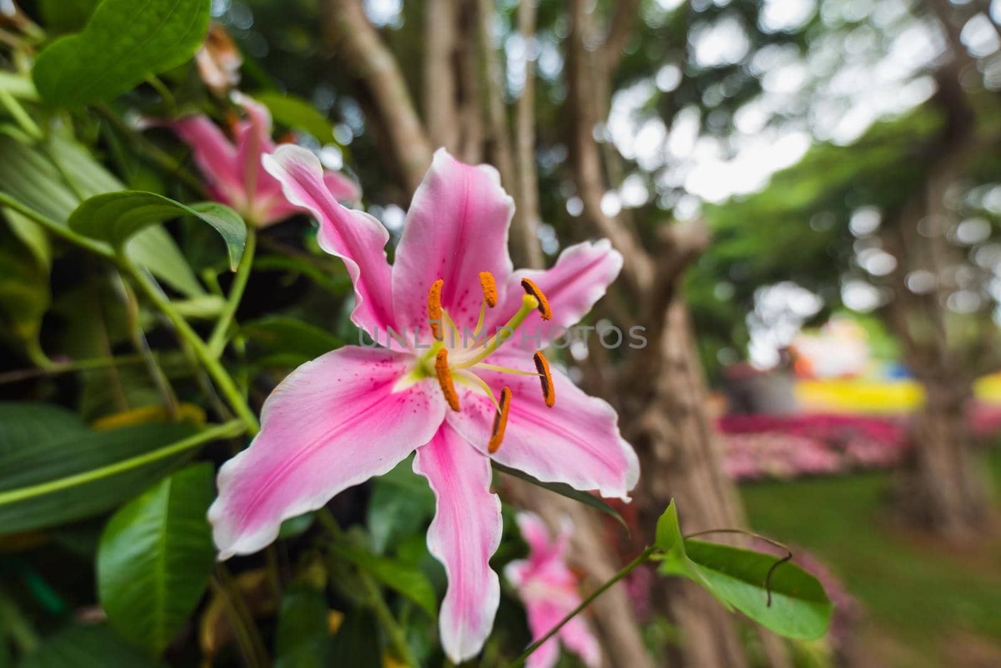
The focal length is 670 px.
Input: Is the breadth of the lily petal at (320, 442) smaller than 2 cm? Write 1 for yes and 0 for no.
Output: 0
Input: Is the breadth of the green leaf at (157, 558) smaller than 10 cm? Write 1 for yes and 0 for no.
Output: 1
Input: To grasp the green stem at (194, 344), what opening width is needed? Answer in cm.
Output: The green stem at (194, 344): about 0.5 cm.
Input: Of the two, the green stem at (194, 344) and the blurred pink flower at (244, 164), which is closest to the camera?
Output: the green stem
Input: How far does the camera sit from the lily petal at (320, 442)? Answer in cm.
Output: Somewhere near 23.5 cm.
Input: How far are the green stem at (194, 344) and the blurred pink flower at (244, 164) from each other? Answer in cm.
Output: They're about 11.5 cm apart.
